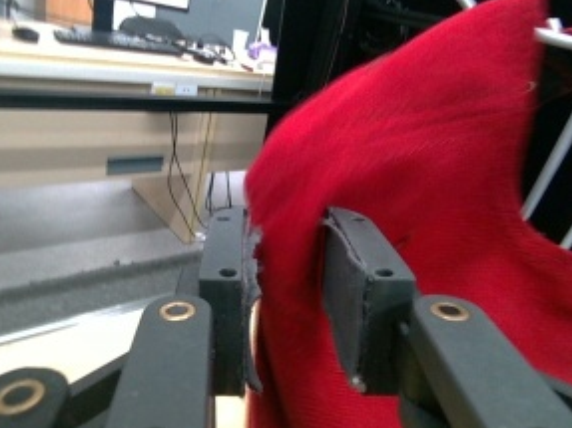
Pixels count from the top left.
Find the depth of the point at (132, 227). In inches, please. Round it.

68 inches

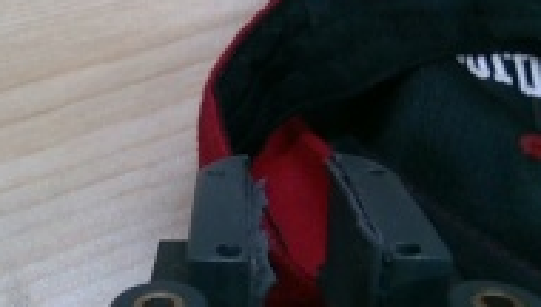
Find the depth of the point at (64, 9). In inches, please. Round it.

7 inches

